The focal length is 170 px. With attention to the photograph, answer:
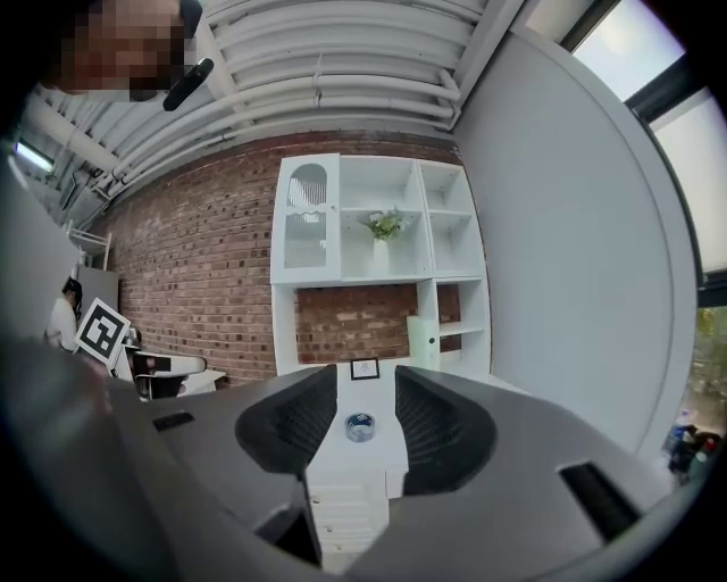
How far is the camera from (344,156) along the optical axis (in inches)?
30.22

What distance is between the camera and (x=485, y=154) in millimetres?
910

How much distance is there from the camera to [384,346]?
1017 millimetres

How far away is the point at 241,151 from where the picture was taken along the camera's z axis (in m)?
1.077

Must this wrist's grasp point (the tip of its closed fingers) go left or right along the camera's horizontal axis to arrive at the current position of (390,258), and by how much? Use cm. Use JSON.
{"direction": "right", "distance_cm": 15.0}

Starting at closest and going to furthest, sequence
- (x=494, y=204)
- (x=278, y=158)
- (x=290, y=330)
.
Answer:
(x=290, y=330) < (x=494, y=204) < (x=278, y=158)

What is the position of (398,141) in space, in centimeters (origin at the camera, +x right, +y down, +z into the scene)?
(27.3, -121.4, 116.7)

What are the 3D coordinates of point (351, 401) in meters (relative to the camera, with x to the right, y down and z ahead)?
(-0.059, 0.488, 0.653)

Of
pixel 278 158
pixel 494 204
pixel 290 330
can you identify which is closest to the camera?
pixel 290 330

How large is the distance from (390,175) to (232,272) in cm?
118.7

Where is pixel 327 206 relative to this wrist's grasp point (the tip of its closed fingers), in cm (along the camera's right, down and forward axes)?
(-16.0, -41.3, 60.7)

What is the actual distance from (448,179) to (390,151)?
564 mm

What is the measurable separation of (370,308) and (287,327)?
0.481m

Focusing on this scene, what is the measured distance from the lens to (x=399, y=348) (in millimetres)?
1021

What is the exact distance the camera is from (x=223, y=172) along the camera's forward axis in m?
1.048

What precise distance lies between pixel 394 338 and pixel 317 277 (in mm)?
616

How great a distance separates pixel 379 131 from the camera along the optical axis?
117.0 cm

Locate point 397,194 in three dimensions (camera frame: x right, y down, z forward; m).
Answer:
(0.202, -0.591, 1.014)

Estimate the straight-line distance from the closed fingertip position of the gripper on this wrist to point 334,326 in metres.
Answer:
0.933

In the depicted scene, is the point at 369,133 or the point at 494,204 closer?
the point at 494,204

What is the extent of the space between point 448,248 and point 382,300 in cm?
53.7

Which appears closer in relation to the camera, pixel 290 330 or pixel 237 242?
pixel 290 330

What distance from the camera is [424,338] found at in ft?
2.327

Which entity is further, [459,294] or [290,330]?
[459,294]

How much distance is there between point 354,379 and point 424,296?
574mm

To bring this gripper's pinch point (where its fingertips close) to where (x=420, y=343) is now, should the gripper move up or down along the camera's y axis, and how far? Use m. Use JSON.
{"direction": "down", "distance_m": 0.208}

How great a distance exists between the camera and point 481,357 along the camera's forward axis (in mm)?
763
